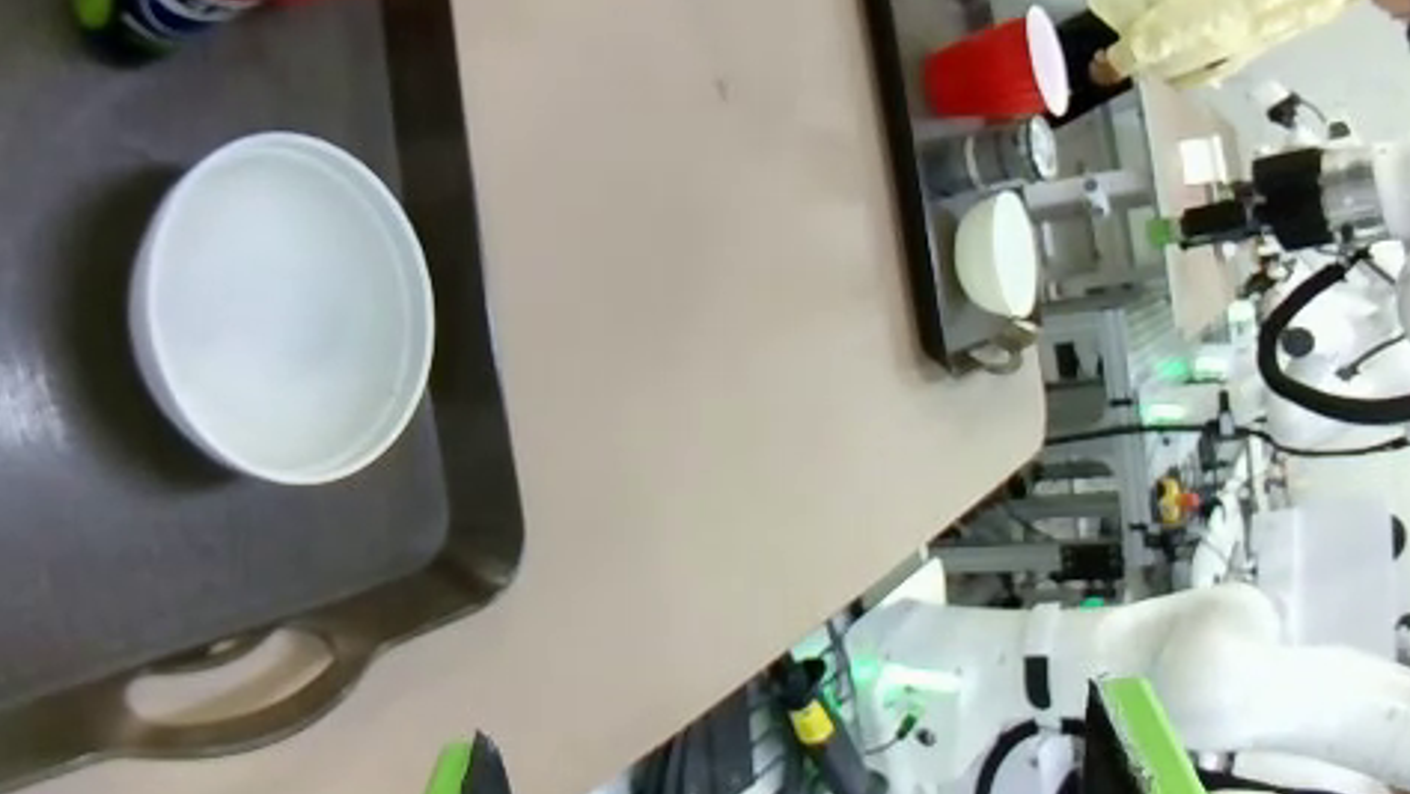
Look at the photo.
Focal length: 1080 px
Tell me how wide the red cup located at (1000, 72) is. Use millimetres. 83
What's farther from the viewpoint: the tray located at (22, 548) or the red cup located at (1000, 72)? red cup
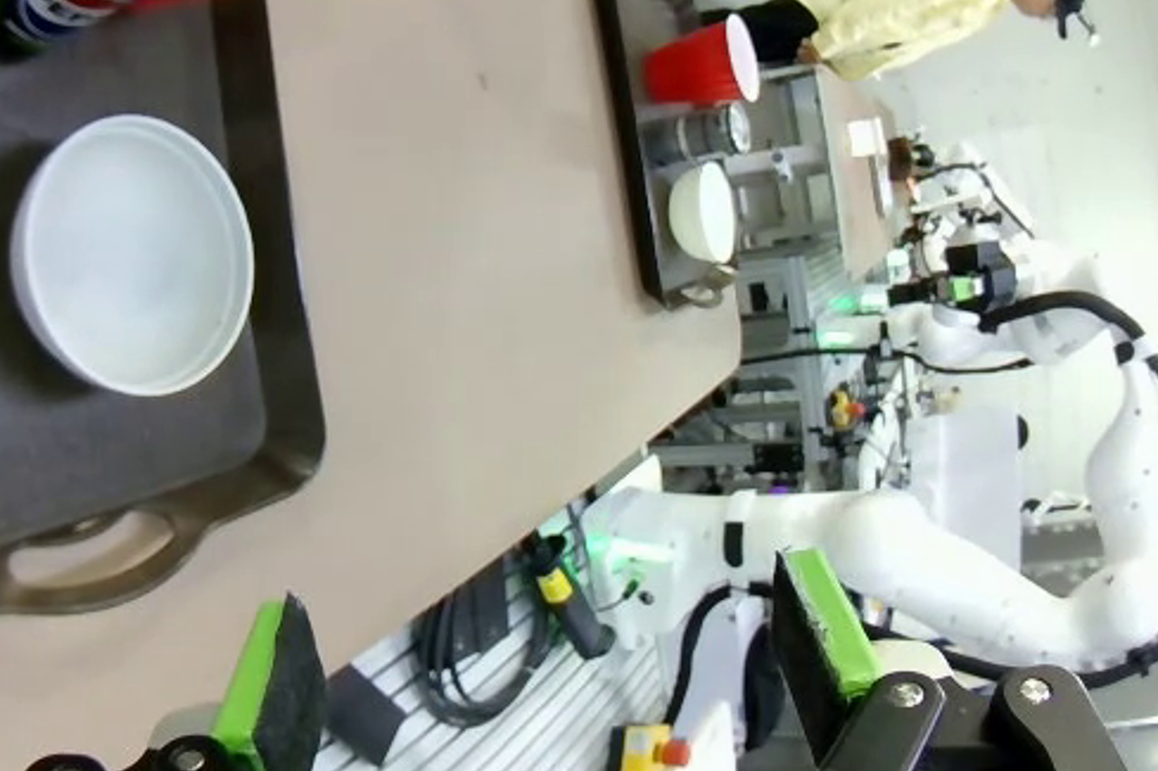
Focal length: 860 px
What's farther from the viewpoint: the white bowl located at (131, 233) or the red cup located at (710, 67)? red cup
